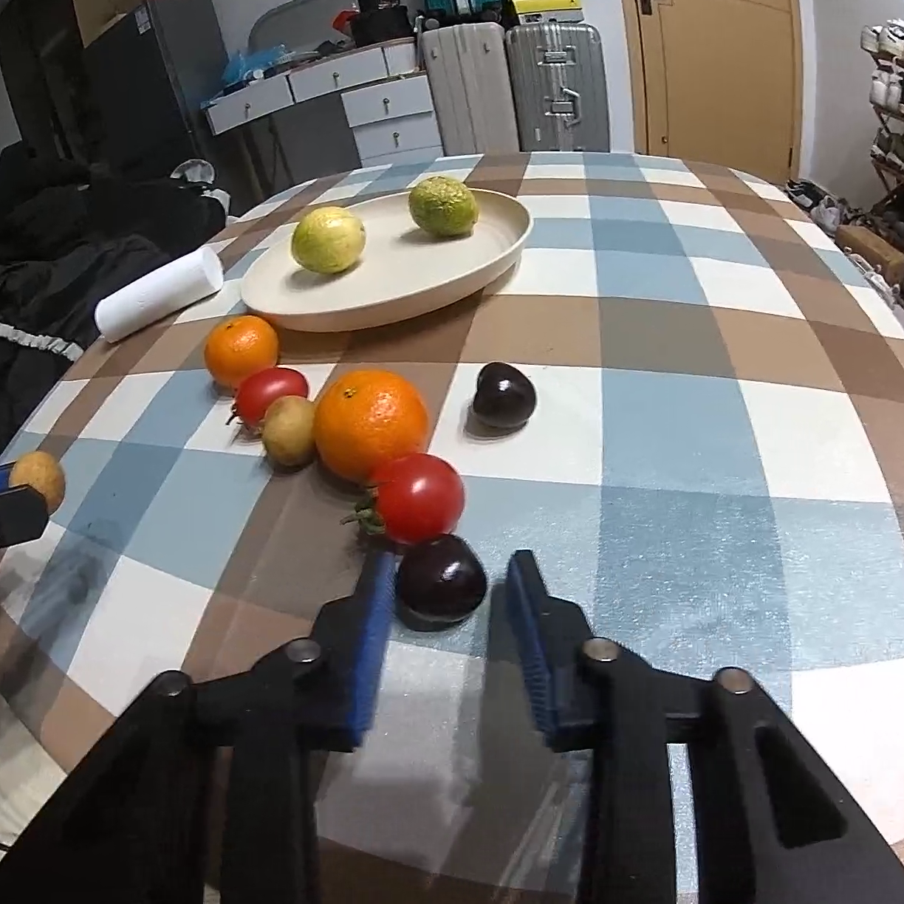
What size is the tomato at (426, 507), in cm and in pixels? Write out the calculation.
Real span ≈ 2.9 cm
Edge pixels: (372, 476), (456, 524)
Span in the image = sqrt((456 - 372)^2 + (524 - 476)^2) = 97 px
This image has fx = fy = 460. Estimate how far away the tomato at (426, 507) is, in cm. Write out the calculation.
Distance from the camera = focal length * real span / span in the image = 460 * 2.9 / 97 = 13.8 cm
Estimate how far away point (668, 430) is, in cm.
16.1
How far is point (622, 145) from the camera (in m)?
1.700
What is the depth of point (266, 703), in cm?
6.4
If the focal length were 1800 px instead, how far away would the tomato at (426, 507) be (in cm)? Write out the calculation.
Distance from the camera = focal length * real span / span in the image = 1800 * 2.9 / 97 = 53.8 cm
